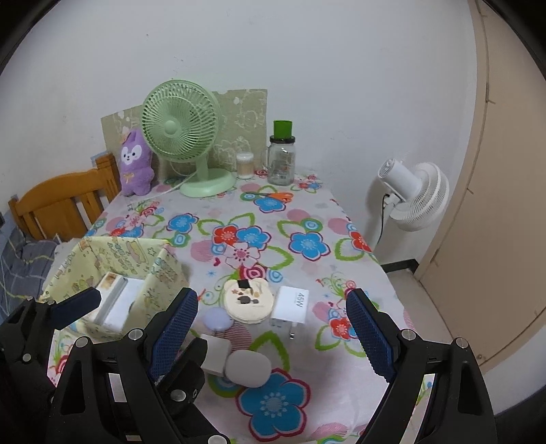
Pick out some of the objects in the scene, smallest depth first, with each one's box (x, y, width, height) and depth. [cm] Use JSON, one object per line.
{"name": "white power adapter", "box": [201, 334, 30, 43], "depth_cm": 21.8}
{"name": "white power adapter", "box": [270, 286, 39, 53], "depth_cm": 26.4}
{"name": "light purple round object", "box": [202, 307, 32, 25], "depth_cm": 26.5}
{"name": "green desk fan", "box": [141, 80, 94, 117], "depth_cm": 38.2}
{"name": "purple plush toy", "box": [120, 128, 34, 68], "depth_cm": 53.6}
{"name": "orange scissors", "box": [252, 192, 41, 11], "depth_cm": 54.7}
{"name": "glass jar", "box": [267, 136, 29, 50], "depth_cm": 55.1}
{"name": "white fan", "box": [378, 158, 71, 76], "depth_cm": 59.1}
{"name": "cotton swab container", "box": [236, 152, 18, 27], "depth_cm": 60.8}

